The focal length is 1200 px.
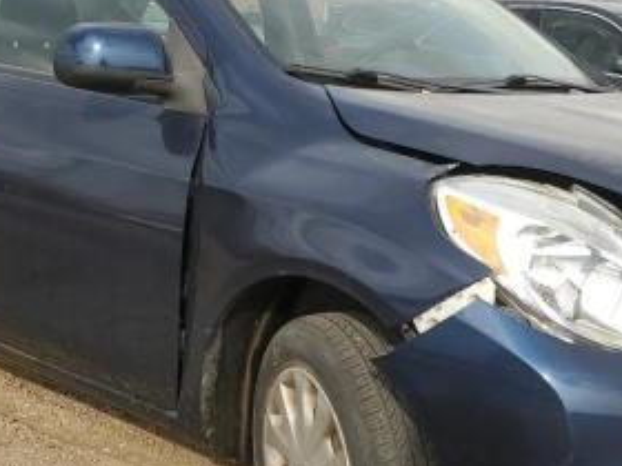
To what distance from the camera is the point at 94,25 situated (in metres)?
2.93

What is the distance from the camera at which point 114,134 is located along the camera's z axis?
10.1ft

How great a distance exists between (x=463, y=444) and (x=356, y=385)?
0.92 feet

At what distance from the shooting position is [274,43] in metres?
3.03

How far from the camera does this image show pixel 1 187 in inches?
132

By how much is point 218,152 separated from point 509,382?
989mm

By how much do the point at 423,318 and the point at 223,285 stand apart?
2.05 feet

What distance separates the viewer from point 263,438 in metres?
2.81

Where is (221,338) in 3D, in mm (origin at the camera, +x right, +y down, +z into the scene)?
(-214, 252, 2854)

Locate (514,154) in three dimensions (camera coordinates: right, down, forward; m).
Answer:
(0.43, -0.17, 2.51)

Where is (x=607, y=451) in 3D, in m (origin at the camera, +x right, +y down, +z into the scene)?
(0.54, 0.40, 2.16)

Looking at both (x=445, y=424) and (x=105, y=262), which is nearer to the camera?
(x=445, y=424)

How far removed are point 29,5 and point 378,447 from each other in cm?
185

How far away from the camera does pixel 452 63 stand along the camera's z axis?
337cm

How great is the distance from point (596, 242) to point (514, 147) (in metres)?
0.32

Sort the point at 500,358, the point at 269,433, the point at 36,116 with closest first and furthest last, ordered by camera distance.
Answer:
the point at 500,358
the point at 269,433
the point at 36,116

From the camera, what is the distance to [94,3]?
3340 millimetres

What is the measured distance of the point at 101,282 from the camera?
311 cm

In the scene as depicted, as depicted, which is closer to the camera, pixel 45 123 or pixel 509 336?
pixel 509 336

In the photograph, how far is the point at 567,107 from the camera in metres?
3.08

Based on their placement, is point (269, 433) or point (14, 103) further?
point (14, 103)

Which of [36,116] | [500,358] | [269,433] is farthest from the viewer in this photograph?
[36,116]

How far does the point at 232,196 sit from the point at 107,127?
512mm
